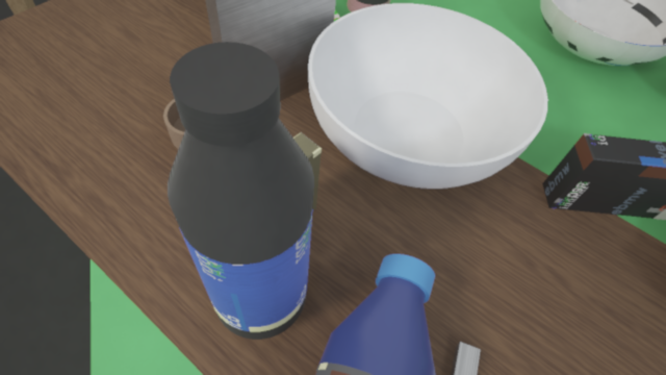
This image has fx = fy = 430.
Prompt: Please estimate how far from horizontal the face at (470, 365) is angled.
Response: Approx. 0 degrees

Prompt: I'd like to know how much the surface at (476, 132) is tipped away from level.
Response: Approx. 34 degrees

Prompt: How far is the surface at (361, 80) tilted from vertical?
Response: Approx. 50 degrees

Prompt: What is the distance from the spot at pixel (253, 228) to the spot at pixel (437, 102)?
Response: Approx. 256 millimetres

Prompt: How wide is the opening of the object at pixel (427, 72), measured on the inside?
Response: Approx. 157 millimetres

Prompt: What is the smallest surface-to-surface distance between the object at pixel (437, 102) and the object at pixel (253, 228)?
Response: Approx. 62 millimetres

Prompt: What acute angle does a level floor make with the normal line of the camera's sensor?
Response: Approx. 55 degrees

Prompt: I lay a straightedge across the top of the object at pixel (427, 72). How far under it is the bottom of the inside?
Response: Approx. 57 millimetres

